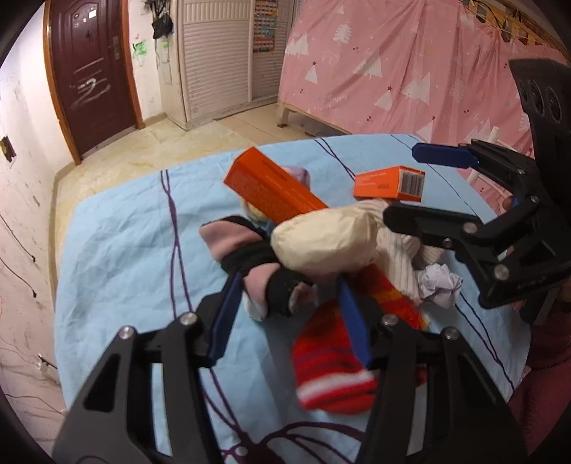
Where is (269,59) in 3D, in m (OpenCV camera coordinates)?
(-0.212, -1.802, 1.871)

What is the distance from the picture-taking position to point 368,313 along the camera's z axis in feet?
0.259

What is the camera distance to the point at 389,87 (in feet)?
3.641

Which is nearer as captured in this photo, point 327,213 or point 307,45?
point 327,213

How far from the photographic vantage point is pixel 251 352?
12.0 cm

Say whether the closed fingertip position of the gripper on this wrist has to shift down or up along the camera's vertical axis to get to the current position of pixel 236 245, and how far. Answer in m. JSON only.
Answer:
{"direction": "up", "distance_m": 0.023}

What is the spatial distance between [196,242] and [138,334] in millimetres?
109

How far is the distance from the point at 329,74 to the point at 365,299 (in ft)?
5.484

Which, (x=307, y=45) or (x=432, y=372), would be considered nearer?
(x=432, y=372)

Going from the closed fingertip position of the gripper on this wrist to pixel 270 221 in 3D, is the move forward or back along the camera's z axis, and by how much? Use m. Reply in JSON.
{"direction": "forward", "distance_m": 0.034}

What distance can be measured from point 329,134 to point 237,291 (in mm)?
1867

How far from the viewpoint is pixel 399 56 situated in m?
0.948

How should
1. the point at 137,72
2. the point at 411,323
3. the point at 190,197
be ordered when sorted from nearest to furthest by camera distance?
1. the point at 411,323
2. the point at 190,197
3. the point at 137,72

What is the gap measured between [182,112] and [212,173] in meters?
1.920

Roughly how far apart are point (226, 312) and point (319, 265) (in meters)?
0.048

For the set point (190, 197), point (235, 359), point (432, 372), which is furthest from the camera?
point (190, 197)

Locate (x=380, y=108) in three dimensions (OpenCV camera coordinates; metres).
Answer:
(0.602, -0.775, 1.212)

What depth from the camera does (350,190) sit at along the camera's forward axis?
0.751ft

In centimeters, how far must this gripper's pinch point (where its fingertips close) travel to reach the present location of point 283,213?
4.5

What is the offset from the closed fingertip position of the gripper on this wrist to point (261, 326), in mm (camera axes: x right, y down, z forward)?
(-18, 31, 2)

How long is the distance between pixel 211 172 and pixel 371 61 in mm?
1474

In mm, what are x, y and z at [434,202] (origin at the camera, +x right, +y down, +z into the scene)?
(187, -30, 238)

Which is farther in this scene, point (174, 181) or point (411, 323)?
point (174, 181)

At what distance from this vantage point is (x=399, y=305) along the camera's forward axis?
0.094 meters

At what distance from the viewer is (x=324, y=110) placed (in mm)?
1482

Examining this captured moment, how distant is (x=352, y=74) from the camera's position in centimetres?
120.2

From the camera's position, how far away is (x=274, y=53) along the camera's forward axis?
1855 millimetres
